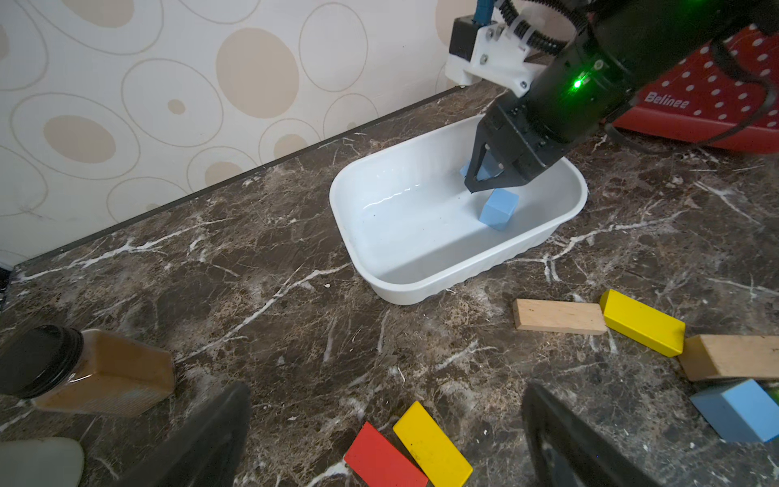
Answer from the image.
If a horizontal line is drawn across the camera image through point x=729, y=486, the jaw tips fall above it.
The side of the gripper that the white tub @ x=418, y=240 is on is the right.
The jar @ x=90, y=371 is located 9.3 inches from the end effector's fingertips.
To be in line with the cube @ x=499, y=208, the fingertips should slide 4.9 inches to the right.
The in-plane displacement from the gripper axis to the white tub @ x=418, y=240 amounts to 1.4 inches to the right and 2.2 inches down.
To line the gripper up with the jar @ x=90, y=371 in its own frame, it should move 8.3 inches to the left and 3.0 inches down.
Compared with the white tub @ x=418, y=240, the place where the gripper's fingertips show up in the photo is lower.
